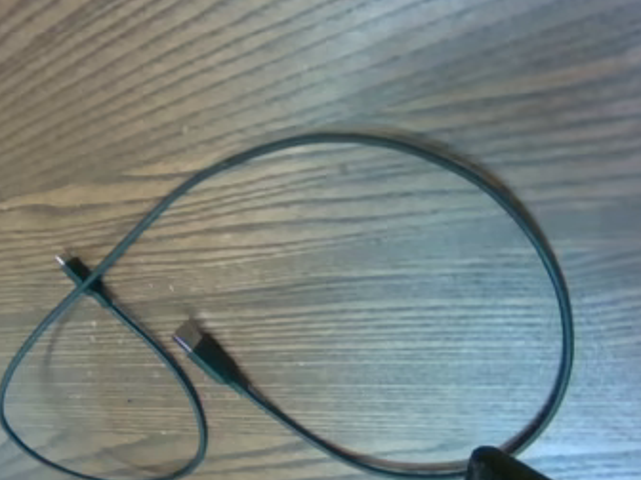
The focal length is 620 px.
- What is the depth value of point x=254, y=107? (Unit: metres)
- It's about 0.282 metres away.
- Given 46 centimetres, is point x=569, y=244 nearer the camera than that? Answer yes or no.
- Yes.
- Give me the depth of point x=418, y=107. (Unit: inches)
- Close to 10.4 inches.
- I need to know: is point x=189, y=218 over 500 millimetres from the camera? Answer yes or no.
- No.
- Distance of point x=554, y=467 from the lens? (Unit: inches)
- Close to 12.0 inches.
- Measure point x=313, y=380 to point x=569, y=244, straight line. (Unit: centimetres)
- I'd say 13.5 centimetres.
